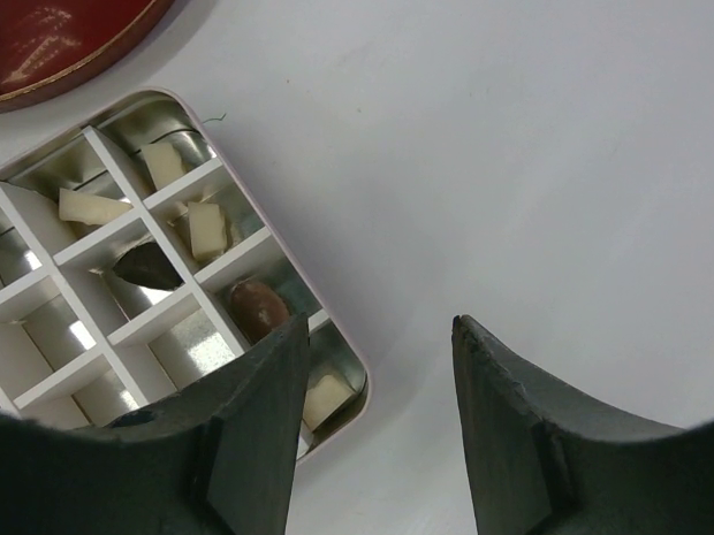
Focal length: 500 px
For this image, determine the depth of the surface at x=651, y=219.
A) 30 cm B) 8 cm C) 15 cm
A)
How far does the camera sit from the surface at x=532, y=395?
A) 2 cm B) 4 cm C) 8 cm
C)
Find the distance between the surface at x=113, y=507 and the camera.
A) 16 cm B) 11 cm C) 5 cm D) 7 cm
C)
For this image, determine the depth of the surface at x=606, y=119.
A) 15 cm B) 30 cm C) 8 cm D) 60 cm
B)
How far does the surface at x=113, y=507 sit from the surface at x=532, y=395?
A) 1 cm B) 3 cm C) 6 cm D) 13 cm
C)
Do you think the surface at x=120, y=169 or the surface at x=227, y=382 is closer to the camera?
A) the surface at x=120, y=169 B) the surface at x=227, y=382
B)
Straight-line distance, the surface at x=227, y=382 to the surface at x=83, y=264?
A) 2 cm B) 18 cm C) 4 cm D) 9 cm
B)
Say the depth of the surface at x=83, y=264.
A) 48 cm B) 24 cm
B)
